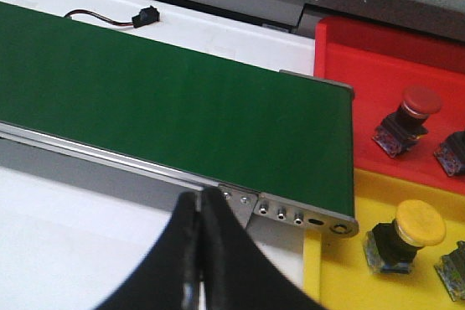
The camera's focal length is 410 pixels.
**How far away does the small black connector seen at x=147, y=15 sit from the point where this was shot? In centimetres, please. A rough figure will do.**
It's roughly 56 centimetres from the lens.

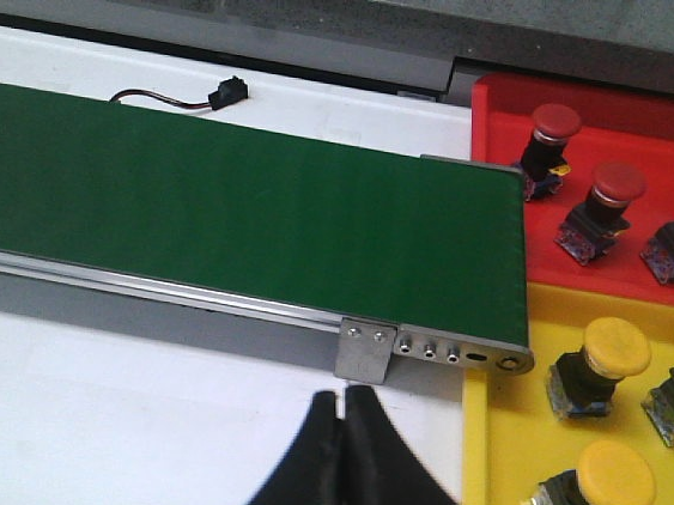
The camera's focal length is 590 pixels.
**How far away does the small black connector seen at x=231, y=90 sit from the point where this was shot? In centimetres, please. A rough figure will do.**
It's roughly 56 centimetres from the lens.

